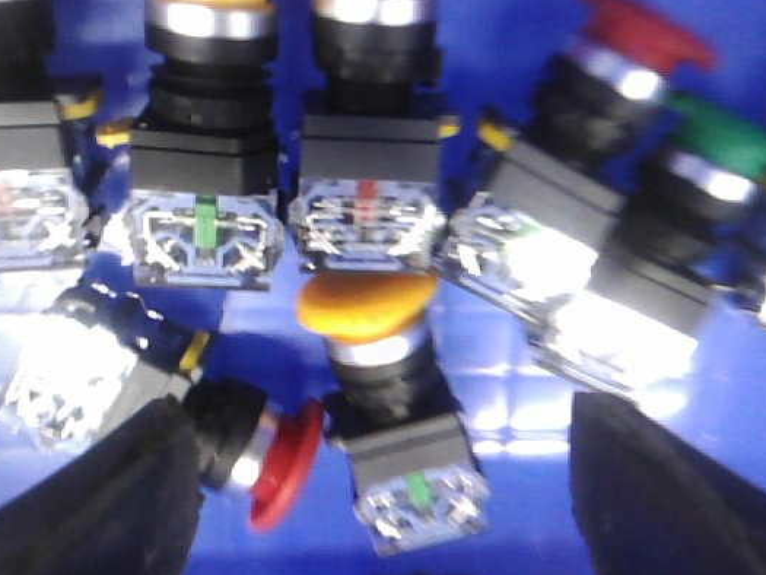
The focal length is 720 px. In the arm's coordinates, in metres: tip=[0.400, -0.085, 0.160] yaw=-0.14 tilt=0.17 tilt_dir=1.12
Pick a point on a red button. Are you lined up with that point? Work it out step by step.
Red button: at (288, 466)
Spot straight below the gripper: (359, 367)
Gap right in the picture: about -0.017 m
Gap up in the picture: about -0.028 m
Picture right, in the arm's axes = (cos(yaw), sin(yaw)) = (cos(-0.14), sin(-0.14)) = (0.990, -0.140)
Picture up, in the arm's axes = (-sin(yaw), cos(yaw)) = (0.140, 0.990)
Move = gap right * picture right + gap up * picture up = -0.017 * (0.990, -0.140) + (-0.028) * (0.140, 0.990) = (-0.021, -0.025) m
Goal = tip + move = (0.400, -0.085) + (-0.021, -0.025) = (0.379, -0.110) m
Distance to move = sqrt((-0.021)^2 + (-0.025)^2) = 0.033 m
Lined up (within 0.02 m)? 0.033 >= 0.02, so no
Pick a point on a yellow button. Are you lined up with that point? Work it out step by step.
Yellow button: at (365, 302)
Spot straight below the gripper: (359, 367)
Gap right in the picture: about 0.000 m
Gap up in the picture: about 0.018 m
Picture right, in the arm's axes = (cos(yaw), sin(yaw)) = (cos(-0.14), sin(-0.14)) = (0.990, -0.140)
Picture up, in the arm's axes = (-sin(yaw), cos(yaw)) = (0.140, 0.990)
Move = gap right * picture right + gap up * picture up = 0.000 * (0.990, -0.140) + 0.018 * (0.140, 0.990) = (0.003, 0.018) m
Goal = tip + move = (0.400, -0.085) + (0.003, 0.018) = (0.403, -0.067) m
Distance to move = sqrt(0.003^2 + 0.018^2) = 0.018 m
Lined up (within 0.02 m)? 0.018 < 0.02, so yes
